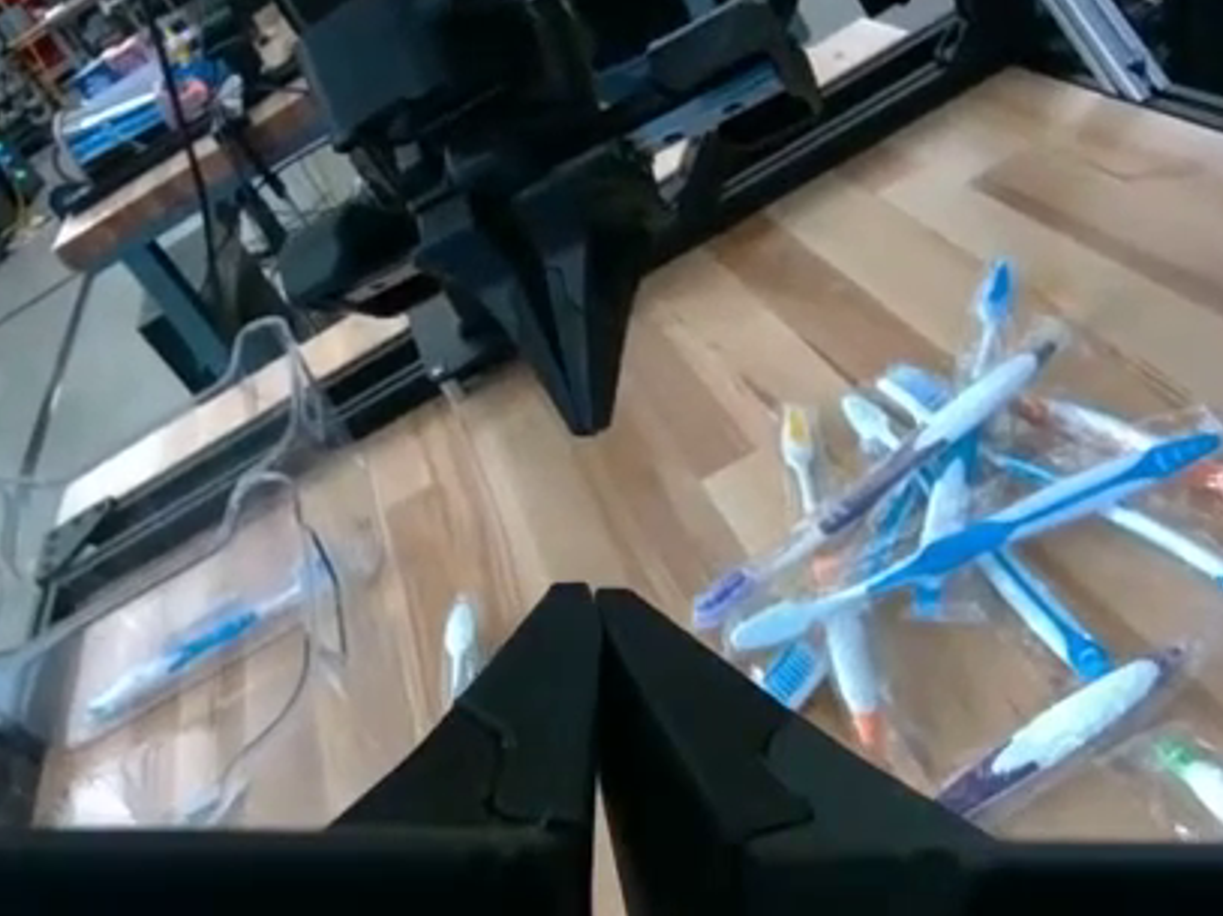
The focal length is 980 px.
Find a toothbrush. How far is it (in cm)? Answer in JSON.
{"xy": [1080, 497], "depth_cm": 35.2}
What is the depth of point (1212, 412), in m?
0.373
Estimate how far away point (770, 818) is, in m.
0.060
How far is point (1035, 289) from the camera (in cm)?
46.5
